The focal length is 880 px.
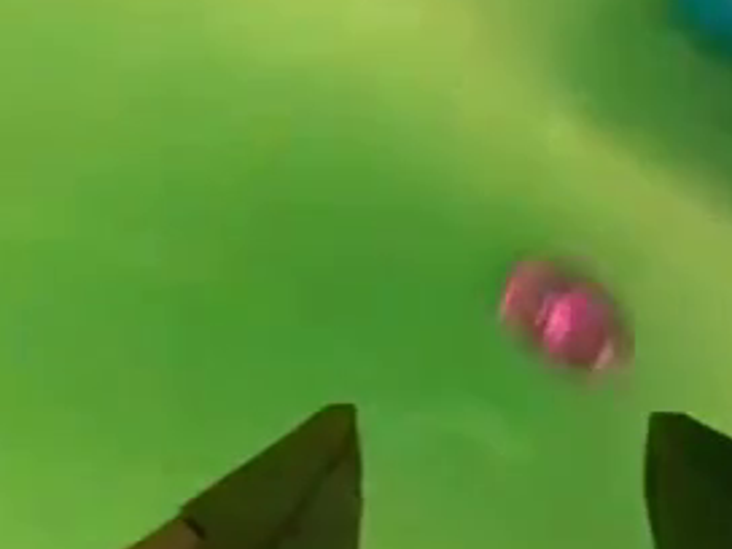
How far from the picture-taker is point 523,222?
0.425 ft

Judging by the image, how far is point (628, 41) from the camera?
0.126 m

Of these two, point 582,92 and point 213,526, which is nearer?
point 213,526

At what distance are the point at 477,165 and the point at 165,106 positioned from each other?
0.151 ft

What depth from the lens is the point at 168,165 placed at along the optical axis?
0.130 metres

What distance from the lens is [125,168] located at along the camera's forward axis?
13.0 cm

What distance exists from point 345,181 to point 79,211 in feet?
0.128

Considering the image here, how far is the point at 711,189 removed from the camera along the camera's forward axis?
128 mm

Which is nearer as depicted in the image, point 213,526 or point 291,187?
point 213,526

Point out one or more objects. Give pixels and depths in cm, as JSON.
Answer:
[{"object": "purple trinket", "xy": [563, 316], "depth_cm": 13.1}]

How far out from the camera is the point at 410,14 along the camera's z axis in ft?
0.414

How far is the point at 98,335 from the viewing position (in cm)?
13.3

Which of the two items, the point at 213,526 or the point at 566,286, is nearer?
the point at 213,526

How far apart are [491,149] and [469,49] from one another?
0.58 inches

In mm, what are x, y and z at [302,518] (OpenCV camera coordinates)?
(-6, 23, 83)

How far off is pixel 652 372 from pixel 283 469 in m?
0.068

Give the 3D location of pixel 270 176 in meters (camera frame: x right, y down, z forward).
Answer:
(-0.014, -0.014, 0.130)

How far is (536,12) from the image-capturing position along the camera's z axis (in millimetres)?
126
